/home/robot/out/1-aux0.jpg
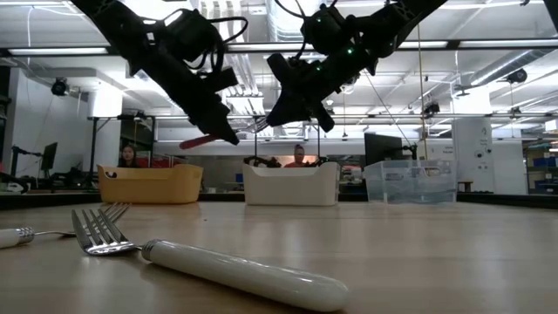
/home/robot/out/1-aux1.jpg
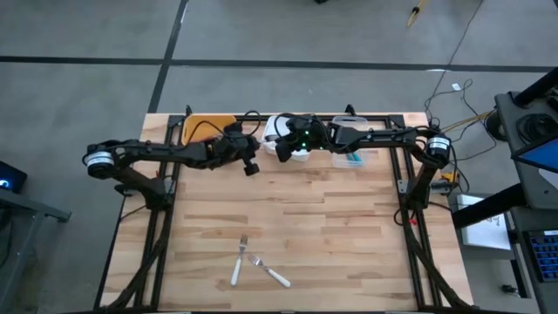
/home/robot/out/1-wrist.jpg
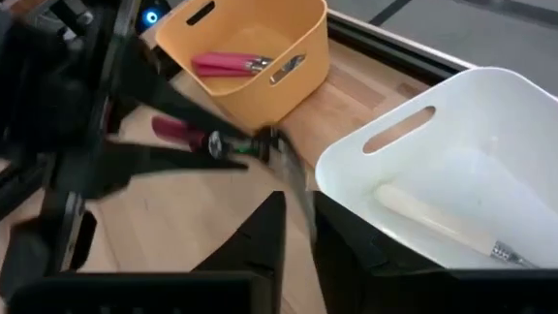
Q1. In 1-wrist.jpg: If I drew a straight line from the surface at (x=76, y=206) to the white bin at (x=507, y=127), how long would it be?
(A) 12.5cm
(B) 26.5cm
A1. B

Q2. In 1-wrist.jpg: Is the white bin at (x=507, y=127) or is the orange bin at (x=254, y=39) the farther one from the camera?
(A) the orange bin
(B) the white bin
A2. A

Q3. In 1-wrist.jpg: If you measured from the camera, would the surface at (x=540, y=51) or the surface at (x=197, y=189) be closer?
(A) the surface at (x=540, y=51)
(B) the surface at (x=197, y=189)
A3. B

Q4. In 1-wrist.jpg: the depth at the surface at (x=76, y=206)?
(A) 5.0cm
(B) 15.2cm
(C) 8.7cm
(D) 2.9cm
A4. B

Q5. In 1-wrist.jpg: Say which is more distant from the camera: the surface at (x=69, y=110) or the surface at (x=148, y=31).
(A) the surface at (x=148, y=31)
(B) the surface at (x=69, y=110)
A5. A

